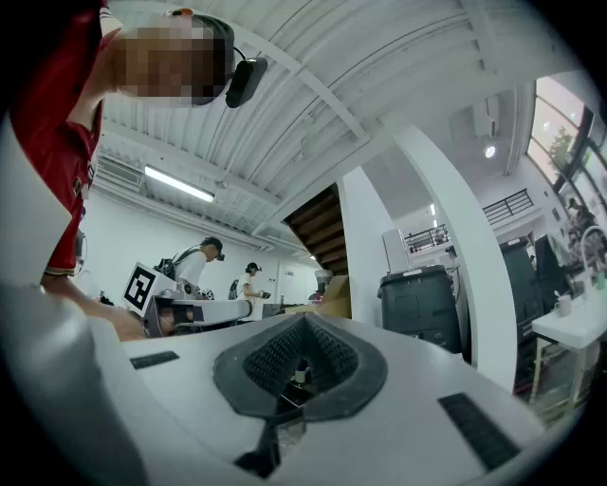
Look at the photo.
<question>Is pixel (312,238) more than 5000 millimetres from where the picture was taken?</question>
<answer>no</answer>
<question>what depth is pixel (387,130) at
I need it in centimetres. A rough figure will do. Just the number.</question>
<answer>119</answer>
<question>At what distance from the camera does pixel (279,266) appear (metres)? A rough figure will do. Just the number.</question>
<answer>4.07</answer>
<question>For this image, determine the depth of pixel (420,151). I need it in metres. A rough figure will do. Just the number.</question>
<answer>0.82</answer>
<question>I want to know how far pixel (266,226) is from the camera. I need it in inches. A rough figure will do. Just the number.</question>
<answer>116</answer>
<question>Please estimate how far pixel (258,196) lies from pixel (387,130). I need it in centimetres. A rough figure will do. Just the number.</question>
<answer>207</answer>
